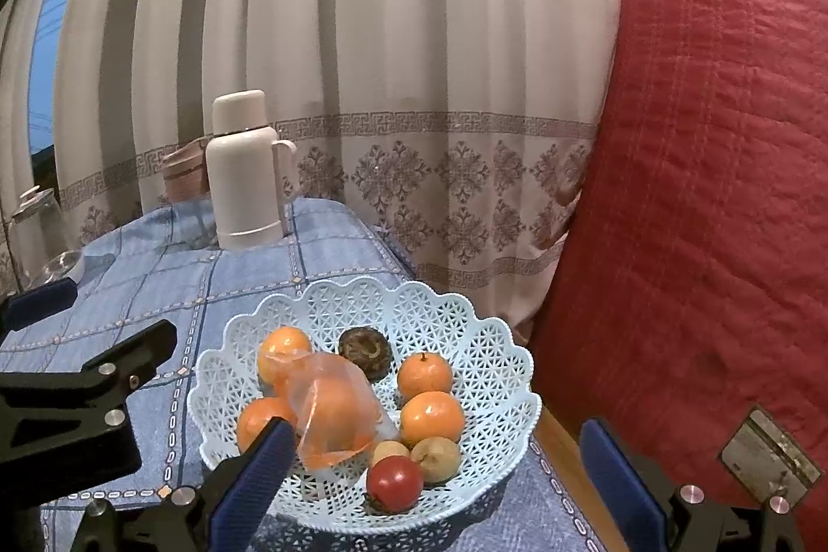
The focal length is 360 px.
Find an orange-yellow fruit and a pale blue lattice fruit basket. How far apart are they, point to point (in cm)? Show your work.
Orange-yellow fruit: pixel (433, 412), depth: about 21.1 cm
Pale blue lattice fruit basket: pixel (491, 368), depth: about 25.1 cm
Difference in the image plane: about 4.6 cm
Depth difference = 25.1 - 21.1 = 4.0 cm
Straight-line distance = sqrt(difference in the image plane^2 + depth difference^2) = sqrt(4.6^2 + 4.0^2) = 6.1 cm
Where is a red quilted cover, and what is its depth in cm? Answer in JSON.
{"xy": [729, 271], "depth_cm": 57.6}
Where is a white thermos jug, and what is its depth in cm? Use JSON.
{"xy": [242, 145], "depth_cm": 41.2}
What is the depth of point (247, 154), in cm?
42.1
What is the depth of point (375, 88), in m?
0.618
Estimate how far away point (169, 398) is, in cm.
23.3
